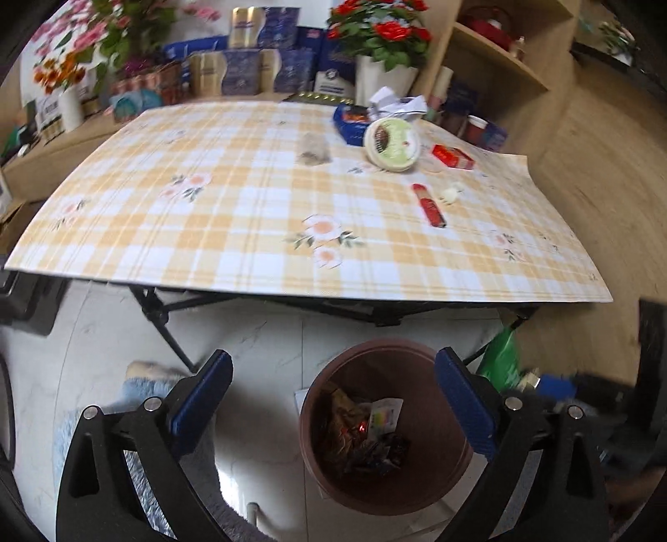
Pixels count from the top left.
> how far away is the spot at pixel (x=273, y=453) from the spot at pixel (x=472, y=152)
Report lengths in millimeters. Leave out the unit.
937
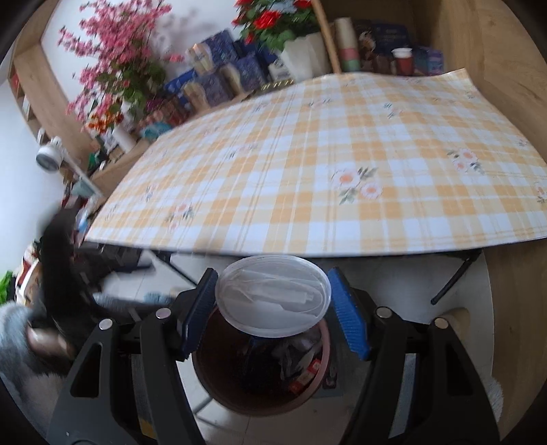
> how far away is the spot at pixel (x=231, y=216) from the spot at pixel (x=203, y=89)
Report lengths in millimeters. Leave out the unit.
817
